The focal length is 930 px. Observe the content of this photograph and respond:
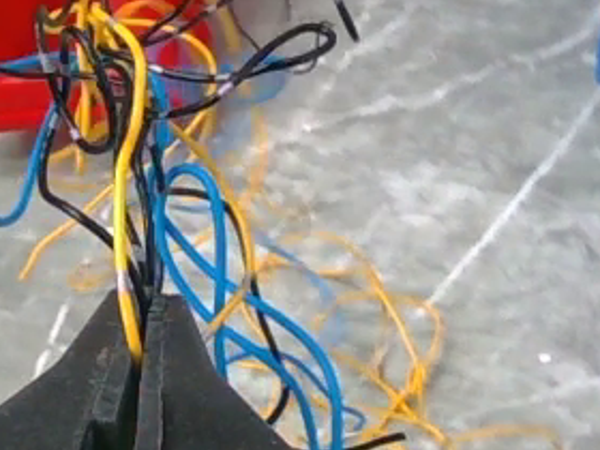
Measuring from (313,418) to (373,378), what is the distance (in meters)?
0.030

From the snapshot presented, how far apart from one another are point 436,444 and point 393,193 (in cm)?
11.0

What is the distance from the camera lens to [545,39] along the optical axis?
434 millimetres

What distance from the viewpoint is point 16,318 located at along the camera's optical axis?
1.444 feet

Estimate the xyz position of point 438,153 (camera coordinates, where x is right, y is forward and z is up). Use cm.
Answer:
(6.0, 42.5, 3.2)

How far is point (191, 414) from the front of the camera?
91mm

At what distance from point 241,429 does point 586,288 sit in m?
0.321

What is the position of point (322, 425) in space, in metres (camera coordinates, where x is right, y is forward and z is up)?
(0.008, 0.388, -0.082)

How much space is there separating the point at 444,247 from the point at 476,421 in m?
0.074

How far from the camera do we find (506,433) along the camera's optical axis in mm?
373

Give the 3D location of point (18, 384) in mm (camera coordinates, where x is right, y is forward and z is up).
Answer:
(-133, 427, -75)

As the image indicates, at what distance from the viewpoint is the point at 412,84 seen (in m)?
0.441

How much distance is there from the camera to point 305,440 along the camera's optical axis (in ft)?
1.264

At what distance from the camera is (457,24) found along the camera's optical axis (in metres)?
0.448

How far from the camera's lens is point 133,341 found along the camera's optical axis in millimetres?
116

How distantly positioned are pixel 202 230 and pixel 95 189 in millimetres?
63

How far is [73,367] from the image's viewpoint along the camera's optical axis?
0.345 ft

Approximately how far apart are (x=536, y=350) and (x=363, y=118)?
0.131 m
